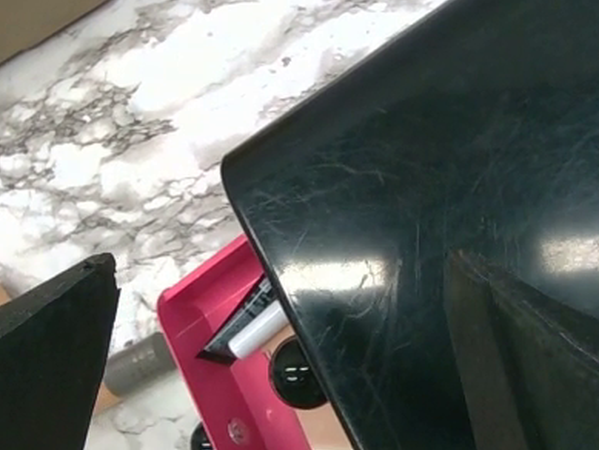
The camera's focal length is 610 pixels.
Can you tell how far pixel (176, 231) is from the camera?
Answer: Estimated at 46.4cm.
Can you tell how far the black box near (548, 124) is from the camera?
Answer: Estimated at 19.9cm.
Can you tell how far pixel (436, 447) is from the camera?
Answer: Estimated at 19.8cm.
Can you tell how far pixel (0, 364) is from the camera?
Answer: Estimated at 9.4cm.
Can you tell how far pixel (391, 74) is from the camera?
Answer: Estimated at 22.6cm.
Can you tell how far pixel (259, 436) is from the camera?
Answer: Estimated at 33.6cm.
